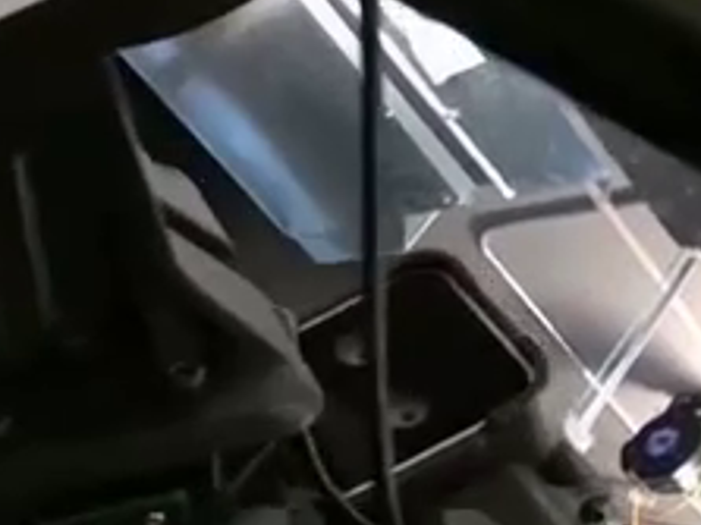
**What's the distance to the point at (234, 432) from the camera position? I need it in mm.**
130 mm.

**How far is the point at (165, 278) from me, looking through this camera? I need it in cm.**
13.0 cm.

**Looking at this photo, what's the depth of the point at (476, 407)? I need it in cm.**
17.7 cm.

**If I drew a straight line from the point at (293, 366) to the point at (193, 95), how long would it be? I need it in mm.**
3350 mm.

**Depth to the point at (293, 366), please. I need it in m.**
0.138 m.

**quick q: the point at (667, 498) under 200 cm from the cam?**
No.

